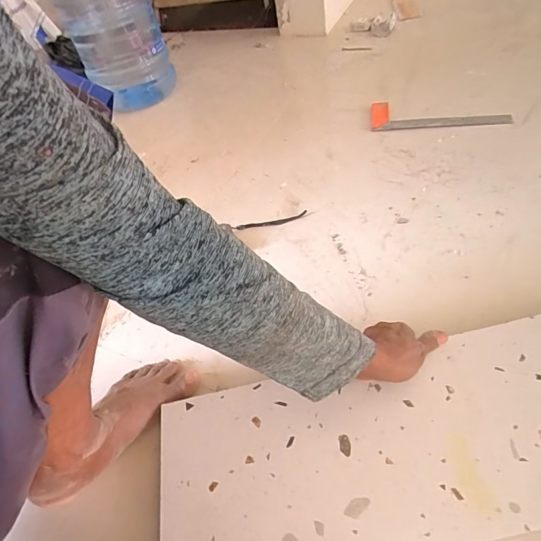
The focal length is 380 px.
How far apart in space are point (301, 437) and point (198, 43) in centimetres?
185.3

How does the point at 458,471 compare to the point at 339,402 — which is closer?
the point at 458,471

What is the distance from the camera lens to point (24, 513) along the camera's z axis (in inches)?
18.67

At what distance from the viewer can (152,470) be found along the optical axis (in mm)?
489

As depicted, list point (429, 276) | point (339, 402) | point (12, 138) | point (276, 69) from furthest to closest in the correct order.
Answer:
1. point (276, 69)
2. point (429, 276)
3. point (339, 402)
4. point (12, 138)

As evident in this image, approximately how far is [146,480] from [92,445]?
0.086m

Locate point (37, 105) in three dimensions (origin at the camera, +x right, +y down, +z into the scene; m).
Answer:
(-0.106, -0.075, 0.175)

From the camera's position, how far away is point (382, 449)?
1.459 feet

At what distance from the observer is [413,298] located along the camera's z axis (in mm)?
614

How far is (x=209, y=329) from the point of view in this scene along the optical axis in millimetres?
317

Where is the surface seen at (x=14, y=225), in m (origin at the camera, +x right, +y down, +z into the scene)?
(-0.132, -0.023, 0.198)

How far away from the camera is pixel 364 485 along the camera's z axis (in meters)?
0.424

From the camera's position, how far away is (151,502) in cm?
46.4

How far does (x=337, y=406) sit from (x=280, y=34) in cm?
170.5

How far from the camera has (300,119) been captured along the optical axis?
1.143 meters

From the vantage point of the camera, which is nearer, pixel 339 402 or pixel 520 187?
pixel 339 402

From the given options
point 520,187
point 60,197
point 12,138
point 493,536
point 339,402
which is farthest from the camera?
point 520,187

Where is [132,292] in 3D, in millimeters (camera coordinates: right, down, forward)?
(-96, 15, 266)

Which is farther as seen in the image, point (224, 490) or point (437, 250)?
point (437, 250)

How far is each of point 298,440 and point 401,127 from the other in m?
0.848

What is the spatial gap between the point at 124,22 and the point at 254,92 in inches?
17.15

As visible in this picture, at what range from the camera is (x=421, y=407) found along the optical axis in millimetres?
467

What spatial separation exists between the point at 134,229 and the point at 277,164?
0.748m
